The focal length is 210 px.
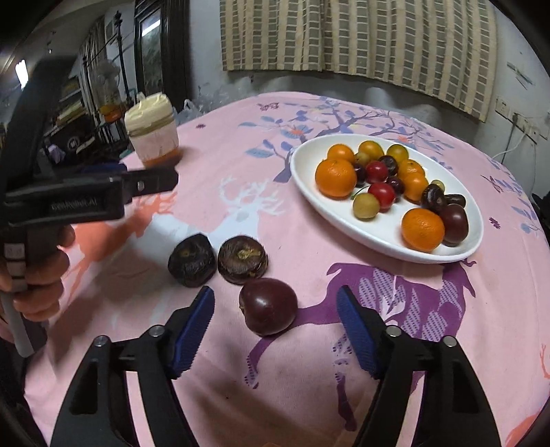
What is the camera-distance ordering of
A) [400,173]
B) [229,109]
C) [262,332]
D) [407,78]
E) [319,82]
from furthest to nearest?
1. [319,82]
2. [407,78]
3. [229,109]
4. [400,173]
5. [262,332]

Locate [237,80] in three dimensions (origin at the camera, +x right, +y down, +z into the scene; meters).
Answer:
(-0.244, -0.972, 1.067)

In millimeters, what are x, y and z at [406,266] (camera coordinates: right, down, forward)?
(120, 30, 167)

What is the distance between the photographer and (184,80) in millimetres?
1122

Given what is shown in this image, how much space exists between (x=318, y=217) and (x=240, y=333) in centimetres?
13.3

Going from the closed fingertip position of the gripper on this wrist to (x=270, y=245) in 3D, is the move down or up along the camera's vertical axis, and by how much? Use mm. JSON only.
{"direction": "up", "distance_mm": 26}

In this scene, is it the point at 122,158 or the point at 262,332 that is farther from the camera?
the point at 122,158

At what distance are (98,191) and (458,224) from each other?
10.76 inches

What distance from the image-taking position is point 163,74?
99.8cm

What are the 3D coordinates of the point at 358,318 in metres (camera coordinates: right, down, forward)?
(0.036, 0.037, 0.083)

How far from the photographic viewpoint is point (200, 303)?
94 millimetres

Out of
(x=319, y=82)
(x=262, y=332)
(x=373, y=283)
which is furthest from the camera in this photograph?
(x=319, y=82)

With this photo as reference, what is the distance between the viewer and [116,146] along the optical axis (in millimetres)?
2082

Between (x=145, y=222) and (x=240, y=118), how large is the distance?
13.45 inches

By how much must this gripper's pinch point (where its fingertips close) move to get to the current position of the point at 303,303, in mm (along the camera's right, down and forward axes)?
(19, 16, 25)

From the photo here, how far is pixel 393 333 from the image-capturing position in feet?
0.226

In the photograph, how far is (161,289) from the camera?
0.528 ft

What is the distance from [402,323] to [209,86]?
5.353ft

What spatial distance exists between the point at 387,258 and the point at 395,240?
0.022m

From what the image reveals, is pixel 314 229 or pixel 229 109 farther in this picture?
pixel 229 109

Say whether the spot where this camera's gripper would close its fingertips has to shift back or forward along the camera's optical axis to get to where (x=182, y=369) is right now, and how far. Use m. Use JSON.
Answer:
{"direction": "back", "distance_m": 0.067}

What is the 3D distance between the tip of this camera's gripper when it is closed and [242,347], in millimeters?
49

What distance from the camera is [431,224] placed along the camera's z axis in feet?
0.484

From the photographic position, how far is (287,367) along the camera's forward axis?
12.2cm

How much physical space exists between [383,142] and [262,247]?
0.277 meters

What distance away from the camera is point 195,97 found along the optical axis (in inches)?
51.27

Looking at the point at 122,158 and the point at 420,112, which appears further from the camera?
the point at 122,158
